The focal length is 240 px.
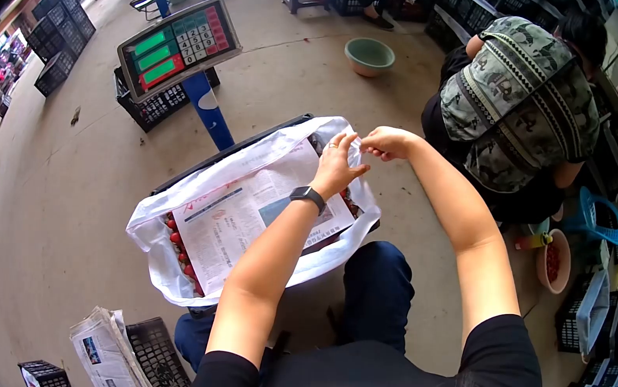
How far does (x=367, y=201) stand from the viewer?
0.45 meters

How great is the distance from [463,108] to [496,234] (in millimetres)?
441

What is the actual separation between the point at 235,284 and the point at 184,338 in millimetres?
368

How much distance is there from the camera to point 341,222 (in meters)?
0.54

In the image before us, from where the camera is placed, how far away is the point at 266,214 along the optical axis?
0.52 m

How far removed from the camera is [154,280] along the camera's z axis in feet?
1.49

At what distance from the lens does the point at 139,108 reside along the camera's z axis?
989 mm

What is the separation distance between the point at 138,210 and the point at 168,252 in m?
0.13

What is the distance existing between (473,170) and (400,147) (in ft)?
1.18

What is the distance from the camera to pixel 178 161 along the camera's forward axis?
958mm

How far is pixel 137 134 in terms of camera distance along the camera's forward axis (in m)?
1.04

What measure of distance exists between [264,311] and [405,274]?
0.38 metres

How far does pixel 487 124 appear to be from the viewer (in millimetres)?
480

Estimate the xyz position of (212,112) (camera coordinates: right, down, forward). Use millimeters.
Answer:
(-258, -219, 585)

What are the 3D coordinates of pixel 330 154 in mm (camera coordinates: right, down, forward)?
(41, -74, 452)

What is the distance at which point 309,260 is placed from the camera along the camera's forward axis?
469 millimetres

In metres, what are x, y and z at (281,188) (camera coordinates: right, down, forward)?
(-0.063, -0.012, 0.543)

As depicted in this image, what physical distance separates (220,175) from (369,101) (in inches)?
35.10
